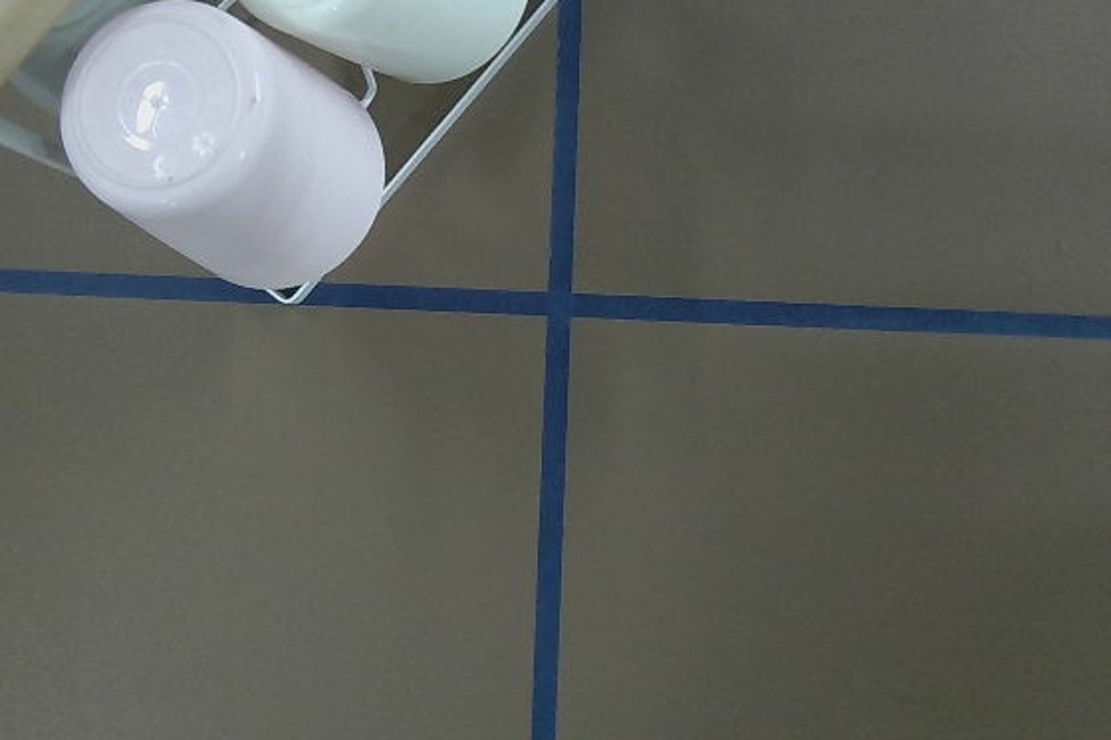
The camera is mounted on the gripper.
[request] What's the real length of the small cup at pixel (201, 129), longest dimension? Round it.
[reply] The physical length of the small cup at pixel (201, 129) comes to roughly 4in.
